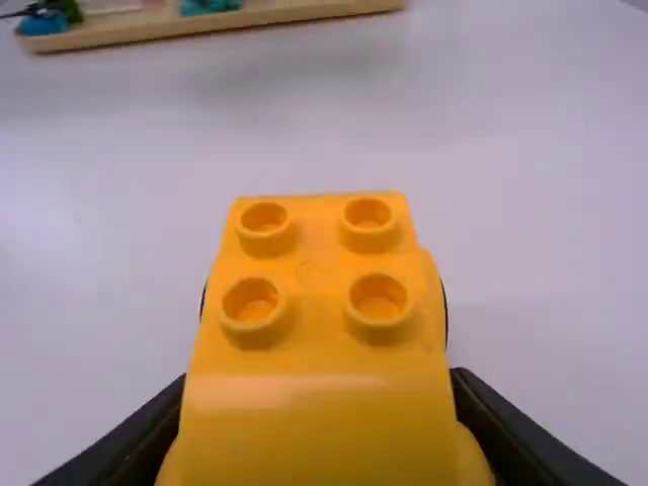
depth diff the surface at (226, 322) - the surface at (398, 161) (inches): -6.1
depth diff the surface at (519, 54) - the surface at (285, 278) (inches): 9.3
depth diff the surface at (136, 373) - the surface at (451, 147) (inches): -3.3
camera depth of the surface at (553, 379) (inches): 4.9
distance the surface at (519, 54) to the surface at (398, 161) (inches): 7.0
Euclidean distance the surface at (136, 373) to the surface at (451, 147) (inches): 7.3
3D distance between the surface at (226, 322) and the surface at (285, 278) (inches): 0.5
